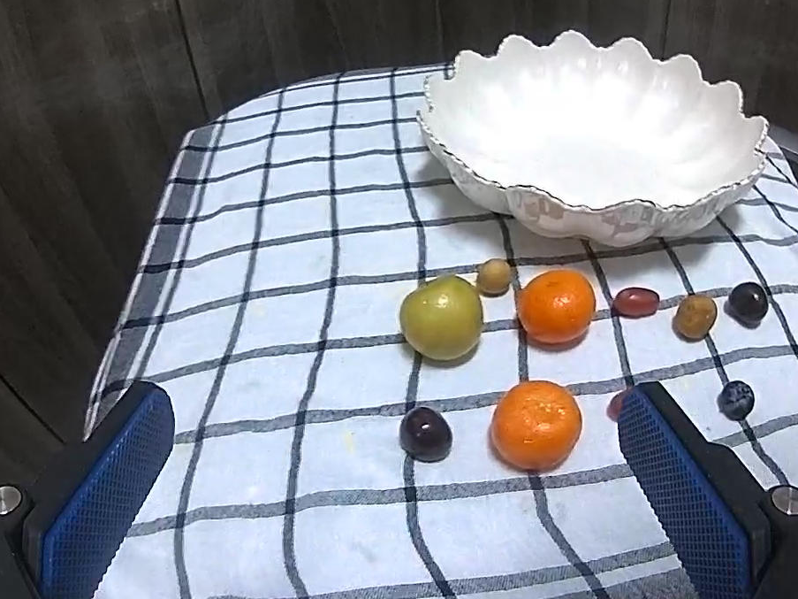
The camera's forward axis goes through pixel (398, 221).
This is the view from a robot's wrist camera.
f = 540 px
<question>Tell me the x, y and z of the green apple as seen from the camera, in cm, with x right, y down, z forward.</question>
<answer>(2.6, 4.8, 29.0)</answer>
